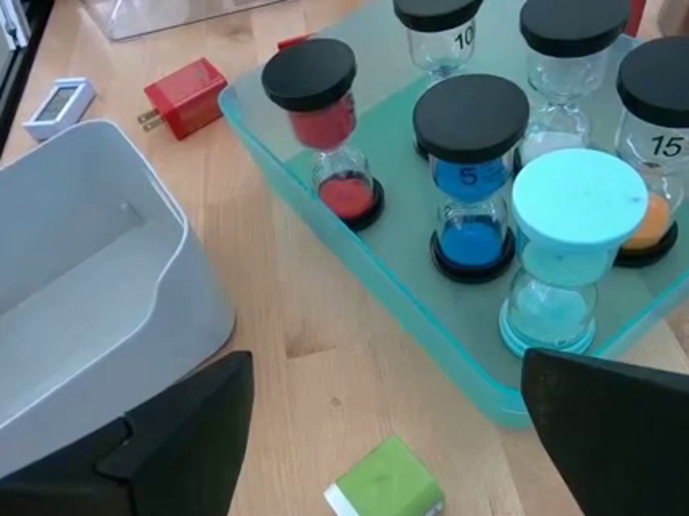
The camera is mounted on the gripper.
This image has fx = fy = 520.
Question: With columns numbered from the left edge, is the column shift that would bring the red plug block @ (183, 93) to the centre positive or negative?
Answer: positive

Question: If the gripper must move toward the red plug block @ (183, 93), should it shift left or right in this view?
Answer: left

